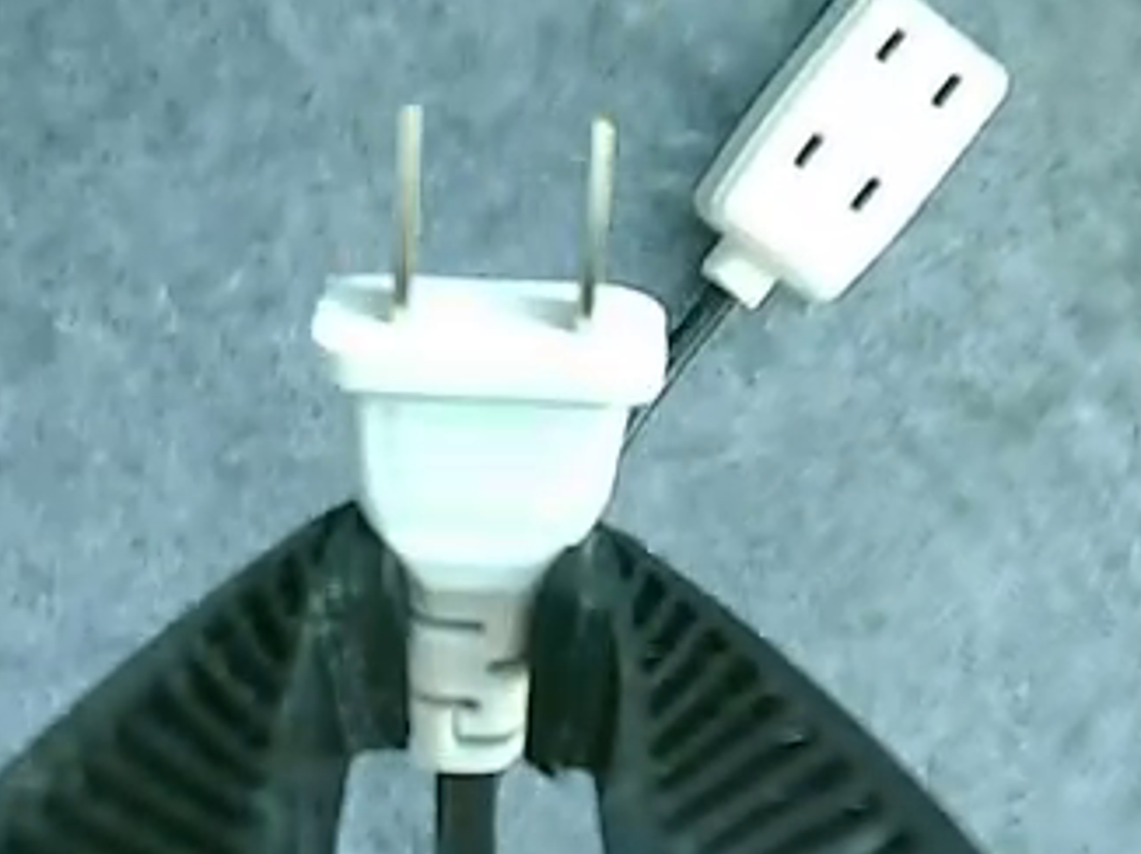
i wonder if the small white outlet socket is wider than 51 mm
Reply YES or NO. NO
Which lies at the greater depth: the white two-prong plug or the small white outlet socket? the small white outlet socket
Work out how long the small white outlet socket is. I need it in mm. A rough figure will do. 56 mm
